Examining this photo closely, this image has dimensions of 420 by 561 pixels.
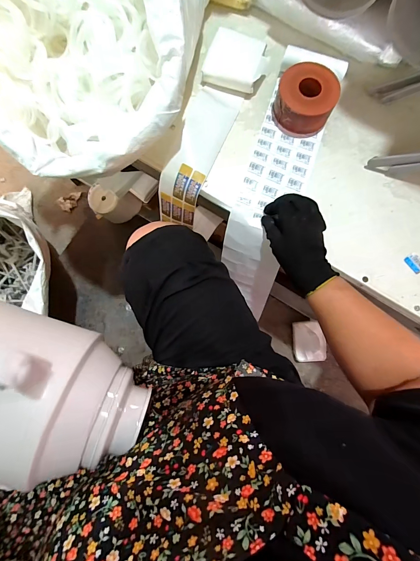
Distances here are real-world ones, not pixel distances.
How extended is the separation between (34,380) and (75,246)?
0.78 meters

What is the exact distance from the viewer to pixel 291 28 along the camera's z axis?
1.647 feet

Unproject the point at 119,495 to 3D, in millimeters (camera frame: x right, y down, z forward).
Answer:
(-72, 172, 216)

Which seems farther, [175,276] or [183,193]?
[183,193]

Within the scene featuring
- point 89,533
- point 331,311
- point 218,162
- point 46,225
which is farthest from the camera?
point 46,225

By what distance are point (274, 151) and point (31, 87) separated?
1.276ft

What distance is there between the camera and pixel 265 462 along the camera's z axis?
7.33 inches

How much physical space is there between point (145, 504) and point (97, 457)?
0.07 m

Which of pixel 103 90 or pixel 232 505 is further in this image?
pixel 103 90

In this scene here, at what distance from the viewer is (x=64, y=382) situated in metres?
0.23

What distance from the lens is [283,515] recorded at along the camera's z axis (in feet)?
0.51

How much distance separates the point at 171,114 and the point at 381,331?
0.40 metres

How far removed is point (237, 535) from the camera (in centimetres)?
16.1

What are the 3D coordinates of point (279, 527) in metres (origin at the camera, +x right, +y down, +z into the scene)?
(0.040, 0.140, 0.153)

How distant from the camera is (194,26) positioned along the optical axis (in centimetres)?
42.0

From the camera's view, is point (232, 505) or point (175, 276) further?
point (175, 276)

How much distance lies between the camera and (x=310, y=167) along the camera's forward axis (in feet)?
1.53

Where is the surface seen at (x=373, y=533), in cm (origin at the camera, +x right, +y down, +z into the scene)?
(8.0, 12.3, 13.2)

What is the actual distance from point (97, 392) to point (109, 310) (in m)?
0.68

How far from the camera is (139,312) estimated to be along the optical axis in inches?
17.47

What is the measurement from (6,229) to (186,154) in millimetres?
744

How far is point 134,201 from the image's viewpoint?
0.85 meters

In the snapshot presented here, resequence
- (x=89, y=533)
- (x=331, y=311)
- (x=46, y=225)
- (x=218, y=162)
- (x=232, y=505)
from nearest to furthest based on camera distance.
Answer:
(x=232, y=505)
(x=89, y=533)
(x=331, y=311)
(x=218, y=162)
(x=46, y=225)
